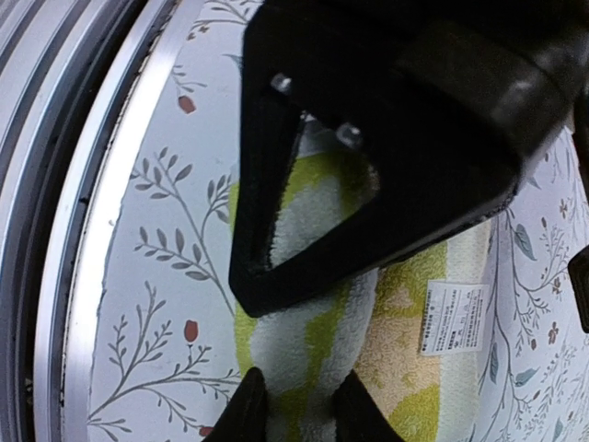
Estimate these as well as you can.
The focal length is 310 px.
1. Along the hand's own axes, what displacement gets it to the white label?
Travel 6.4 cm right, 0.6 cm up and 2.6 cm forward.
